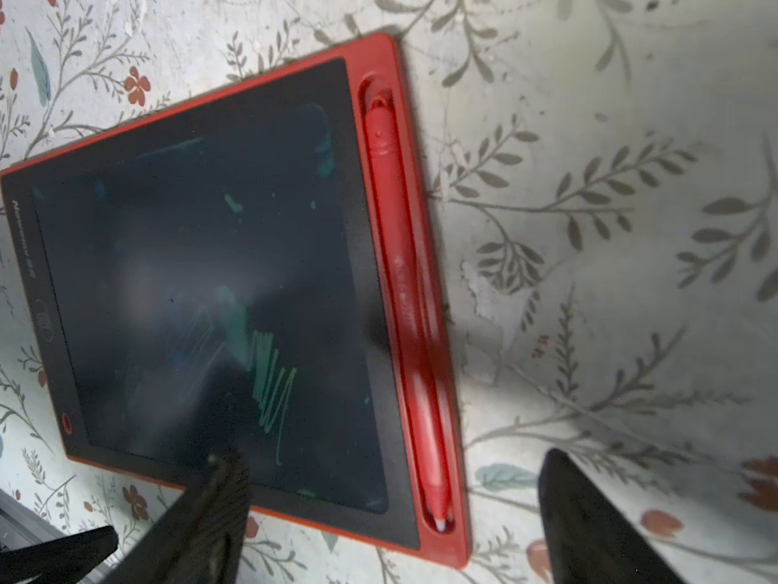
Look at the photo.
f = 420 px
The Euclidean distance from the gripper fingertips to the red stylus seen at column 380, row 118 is 81 mm.
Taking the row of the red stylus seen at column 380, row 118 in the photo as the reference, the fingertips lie below it.
